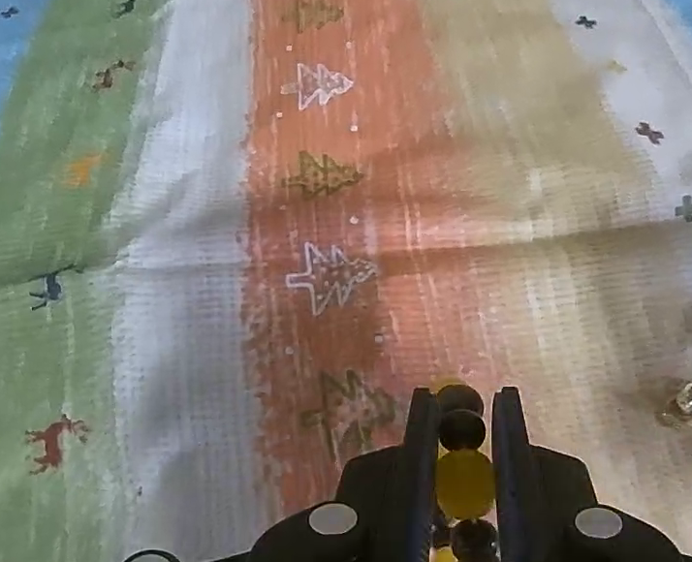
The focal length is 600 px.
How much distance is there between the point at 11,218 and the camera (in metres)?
0.32

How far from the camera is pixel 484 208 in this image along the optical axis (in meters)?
0.30

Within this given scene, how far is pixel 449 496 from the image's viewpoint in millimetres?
112

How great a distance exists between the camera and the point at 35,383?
0.26 m

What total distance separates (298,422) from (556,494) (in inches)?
7.00

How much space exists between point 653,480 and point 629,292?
0.305ft

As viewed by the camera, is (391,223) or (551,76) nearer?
(391,223)

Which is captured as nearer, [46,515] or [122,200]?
[46,515]

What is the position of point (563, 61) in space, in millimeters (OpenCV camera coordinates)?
(137, -144, 349)

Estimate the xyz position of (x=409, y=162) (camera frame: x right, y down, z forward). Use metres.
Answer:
(0.033, -0.064, 0.315)

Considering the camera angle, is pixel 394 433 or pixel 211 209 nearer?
pixel 394 433

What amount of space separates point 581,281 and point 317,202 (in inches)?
5.44

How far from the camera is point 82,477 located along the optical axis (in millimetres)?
240

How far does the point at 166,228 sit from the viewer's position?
0.30m

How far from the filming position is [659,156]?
30.3cm

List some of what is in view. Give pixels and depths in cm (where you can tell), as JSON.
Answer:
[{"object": "striped bed cover", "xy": [357, 110], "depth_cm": 33.7}, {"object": "small ring", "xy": [683, 401]}]

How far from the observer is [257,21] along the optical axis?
1.255 ft

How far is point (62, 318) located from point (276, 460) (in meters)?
0.13
